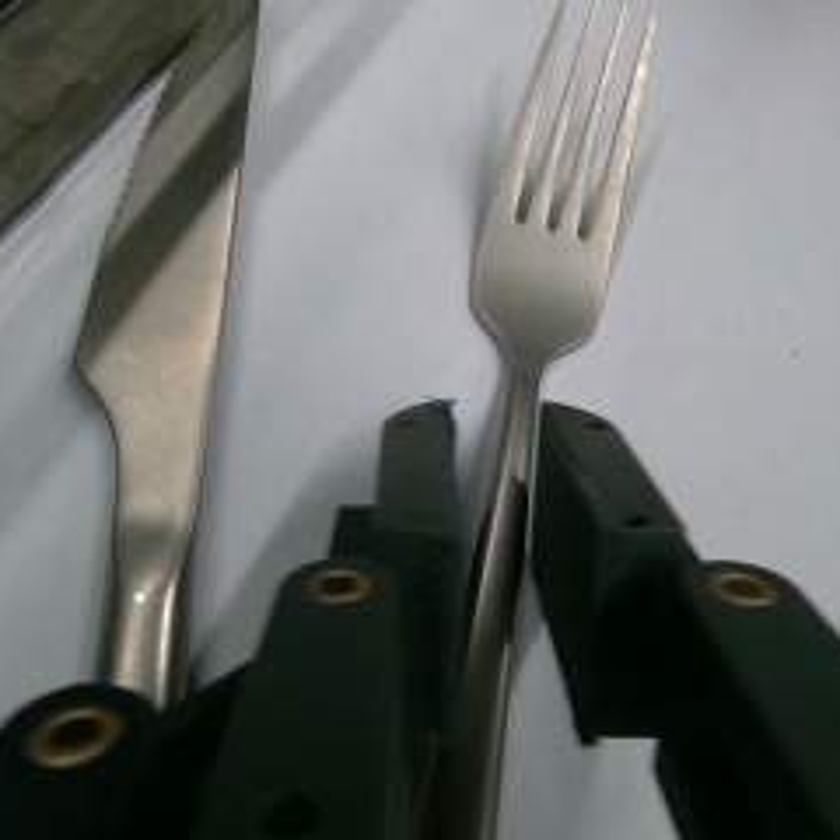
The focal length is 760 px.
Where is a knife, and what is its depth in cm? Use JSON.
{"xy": [155, 306], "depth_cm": 11.9}
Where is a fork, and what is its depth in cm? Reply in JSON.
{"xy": [547, 236], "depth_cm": 13.3}
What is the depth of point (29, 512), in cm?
10.7
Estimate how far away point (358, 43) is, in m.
0.161
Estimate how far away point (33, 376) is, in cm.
11.6
